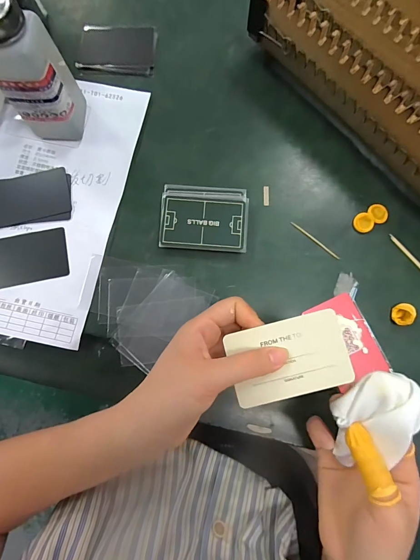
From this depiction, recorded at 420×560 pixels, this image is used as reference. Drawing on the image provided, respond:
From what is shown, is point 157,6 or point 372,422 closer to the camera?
point 372,422

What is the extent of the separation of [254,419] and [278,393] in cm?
9.8

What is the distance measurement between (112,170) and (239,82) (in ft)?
0.59

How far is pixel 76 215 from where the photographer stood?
12.72 inches

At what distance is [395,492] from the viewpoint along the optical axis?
0.672ft

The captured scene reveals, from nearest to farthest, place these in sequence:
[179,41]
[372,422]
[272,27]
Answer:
[372,422] < [272,27] < [179,41]

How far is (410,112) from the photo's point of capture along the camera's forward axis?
265mm

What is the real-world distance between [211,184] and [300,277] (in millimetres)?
139

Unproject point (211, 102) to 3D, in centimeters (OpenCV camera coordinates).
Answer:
(0.2, -20.5, 34.6)

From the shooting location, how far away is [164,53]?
1.178 feet

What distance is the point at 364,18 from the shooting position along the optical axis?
0.29 m

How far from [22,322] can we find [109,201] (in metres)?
0.15

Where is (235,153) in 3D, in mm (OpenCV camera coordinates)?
(29, -143, 340)

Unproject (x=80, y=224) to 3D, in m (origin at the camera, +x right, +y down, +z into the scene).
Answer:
(-0.138, -0.059, 0.320)

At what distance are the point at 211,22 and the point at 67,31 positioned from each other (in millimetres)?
176

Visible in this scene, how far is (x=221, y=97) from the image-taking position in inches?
13.68

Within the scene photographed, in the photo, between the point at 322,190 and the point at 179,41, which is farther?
the point at 179,41

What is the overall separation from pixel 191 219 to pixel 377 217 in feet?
0.65

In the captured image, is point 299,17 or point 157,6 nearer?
point 299,17

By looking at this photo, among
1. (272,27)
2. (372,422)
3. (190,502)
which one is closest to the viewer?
(372,422)

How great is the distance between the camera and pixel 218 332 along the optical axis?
0.760ft

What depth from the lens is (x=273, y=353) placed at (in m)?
0.21

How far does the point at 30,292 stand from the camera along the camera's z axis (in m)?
0.31
